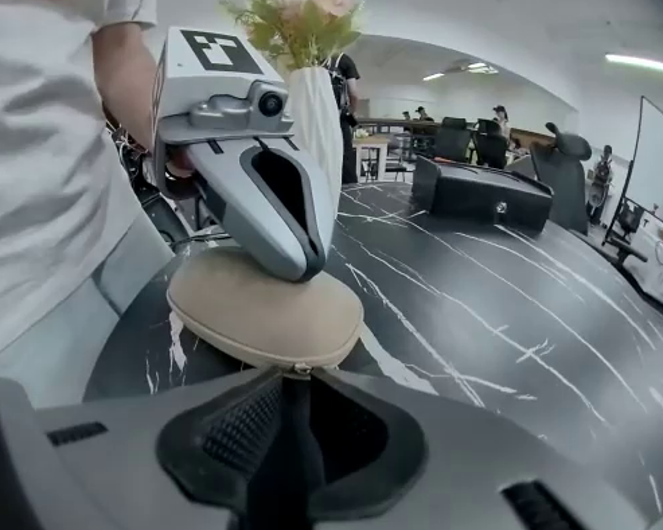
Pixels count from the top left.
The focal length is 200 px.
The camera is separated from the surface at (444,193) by 304 millimetres.
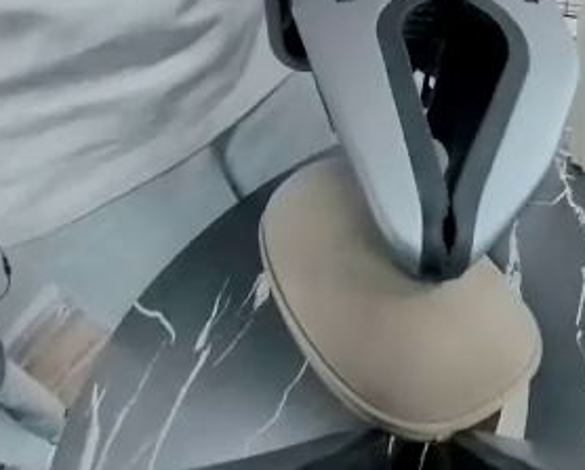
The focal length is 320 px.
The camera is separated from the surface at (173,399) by 168 millimetres.
